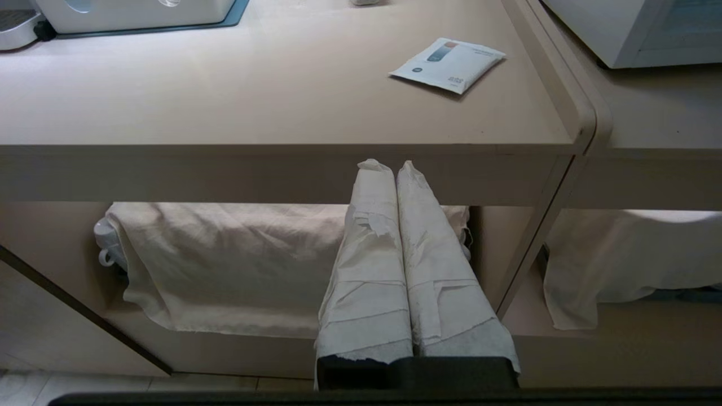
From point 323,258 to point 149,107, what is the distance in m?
0.396

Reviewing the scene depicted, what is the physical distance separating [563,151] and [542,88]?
10.1cm

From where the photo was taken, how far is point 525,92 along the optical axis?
1.355 feet

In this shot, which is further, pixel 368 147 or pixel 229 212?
pixel 229 212

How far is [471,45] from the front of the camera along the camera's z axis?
1.578 feet

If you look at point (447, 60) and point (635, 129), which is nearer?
point (635, 129)

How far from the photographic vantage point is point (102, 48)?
555mm

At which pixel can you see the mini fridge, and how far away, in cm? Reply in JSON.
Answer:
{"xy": [608, 34], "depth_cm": 41.0}

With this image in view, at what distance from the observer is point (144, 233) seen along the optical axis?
2.414 feet

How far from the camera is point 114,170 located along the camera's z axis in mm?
420

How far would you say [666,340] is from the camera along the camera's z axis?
708 mm

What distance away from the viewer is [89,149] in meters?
0.396

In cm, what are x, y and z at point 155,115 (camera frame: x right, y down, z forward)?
(-23.9, -10.3, 42.1)

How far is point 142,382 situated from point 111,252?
1.862 ft

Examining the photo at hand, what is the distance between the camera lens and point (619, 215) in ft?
2.013

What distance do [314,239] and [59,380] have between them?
3.421 ft

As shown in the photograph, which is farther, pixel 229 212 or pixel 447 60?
pixel 229 212

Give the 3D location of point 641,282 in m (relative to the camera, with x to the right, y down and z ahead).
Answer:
(0.531, 0.148, 0.688)
